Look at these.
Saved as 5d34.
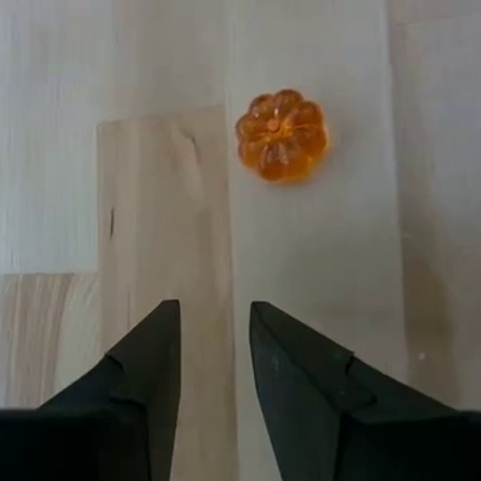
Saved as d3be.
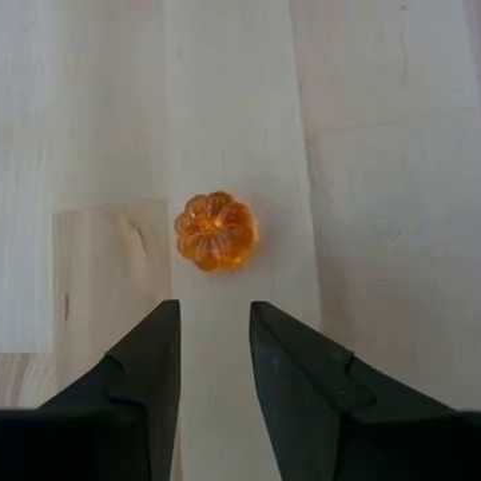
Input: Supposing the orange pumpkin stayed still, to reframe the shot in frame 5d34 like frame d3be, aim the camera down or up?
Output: Up
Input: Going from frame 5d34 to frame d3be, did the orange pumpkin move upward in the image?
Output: No
